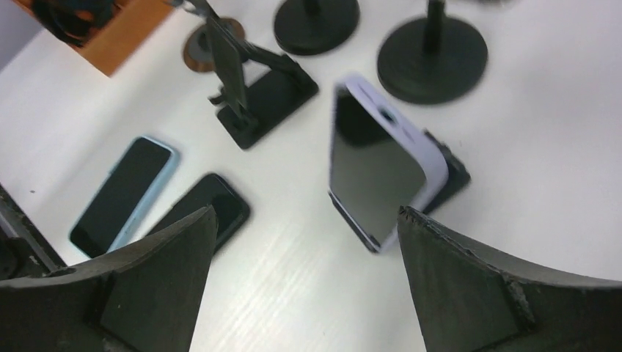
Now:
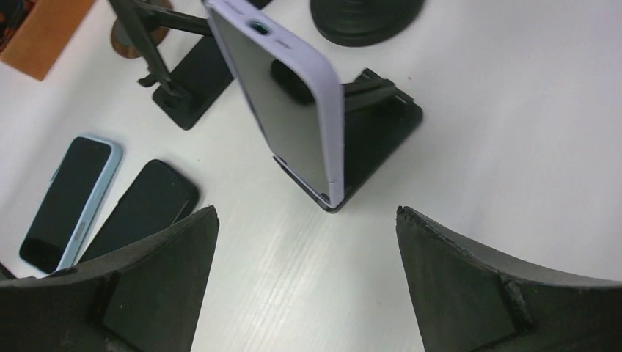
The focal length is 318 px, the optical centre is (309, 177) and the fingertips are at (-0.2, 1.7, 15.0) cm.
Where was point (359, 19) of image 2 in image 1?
[423, 83]
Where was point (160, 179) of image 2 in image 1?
[214, 191]
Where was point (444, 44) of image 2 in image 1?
[496, 118]
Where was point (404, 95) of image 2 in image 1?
[456, 159]
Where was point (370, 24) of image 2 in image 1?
[431, 89]
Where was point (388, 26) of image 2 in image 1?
[447, 92]
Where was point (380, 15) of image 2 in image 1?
[442, 82]
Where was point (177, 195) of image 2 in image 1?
[229, 209]
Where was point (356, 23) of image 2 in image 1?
[420, 85]
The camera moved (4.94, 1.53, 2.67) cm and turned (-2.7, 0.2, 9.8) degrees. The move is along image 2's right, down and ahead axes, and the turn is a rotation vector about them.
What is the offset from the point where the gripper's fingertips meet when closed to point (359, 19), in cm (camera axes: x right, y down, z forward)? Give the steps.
Match in image 1: (423, 83)
Lens distortion: small
Without the rotation = (423, 83) rotated by (2.7, -0.2, -9.8) degrees = (404, 48)
Parallax in x = 404 - 359 = 45 px
Pixels from centre = 404 - 309 = 95 px
Depth = (focal length · move right - pixels from centre · move ahead) / parallax = (318 · 4.94 - 95 · 2.67) / 45 = (1570.92 - 253.65) / 45 = 1317.27 / 45 = 29.3 cm
Right of the camera = (x - centre x) · depth / focal length = (359 - 309) · 29.3 / 318 = 4.6 cm
Down from the camera = (y - centre y) · depth / focal length = (19 - 177) · 29.3 / 318 = -14.6 cm
Offset = (right, down, depth) - fingertips = (4.6, -14.6, 29.3) - (-0.2, 1.7, 15.0) = (4.8, -16.3, 14.3) cm
Would closing now pinch that exact spot? no
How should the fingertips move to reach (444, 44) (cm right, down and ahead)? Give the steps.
Match in image 1: (496, 118)
Lens distortion: small
Without the rotation = (496, 118) rotated by (2.7, -0.2, -9.8) degrees = (483, 71)
Parallax in x = 483 - 444 = 39 px
Pixels from centre = 483 - 309 = 174 px
Depth = (focal length · move right - pixels from centre · move ahead) / parallax = (318 · 4.94 - 174 · 2.67) / 39 = (1570.92 - 464.58) / 39 = 1106.34 / 39 = 28.4 cm
Right of the camera ≈ 12.2 cm
Down from the camera ≈ -12.0 cm
Offset = (right, down, depth) - fingertips = (12.2, -12.0, 28.4) - (-0.2, 1.7, 15.0) = (12.4, -13.7, 13.4) cm
Would closing now pinch that exact spot? no
